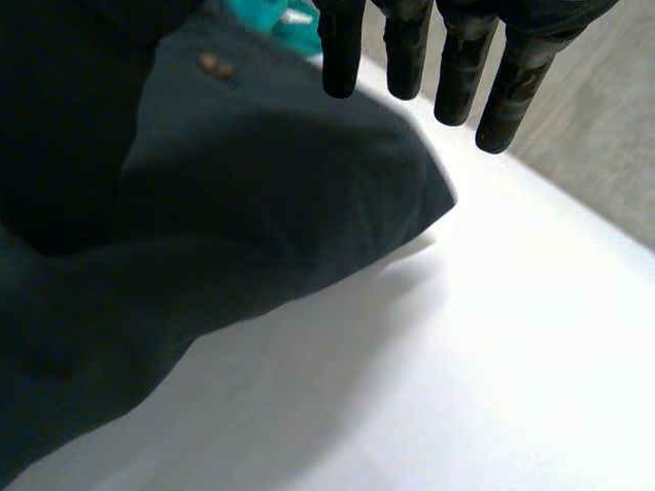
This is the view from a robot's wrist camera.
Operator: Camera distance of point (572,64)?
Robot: About 0.525 meters from the camera.
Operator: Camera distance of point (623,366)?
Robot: About 0.244 meters from the camera.
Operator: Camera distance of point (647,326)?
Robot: About 0.306 meters from the camera.
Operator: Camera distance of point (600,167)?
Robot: About 0.527 meters from the camera.
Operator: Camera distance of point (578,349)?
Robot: About 0.237 meters from the camera.
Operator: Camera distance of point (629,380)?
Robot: About 0.234 meters from the camera.
